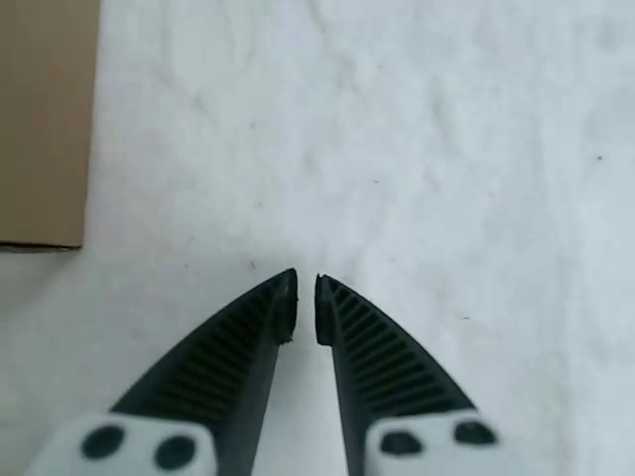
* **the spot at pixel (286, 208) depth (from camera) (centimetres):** 17.4
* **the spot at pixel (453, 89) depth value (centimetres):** 18.2
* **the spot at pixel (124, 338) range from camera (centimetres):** 16.8
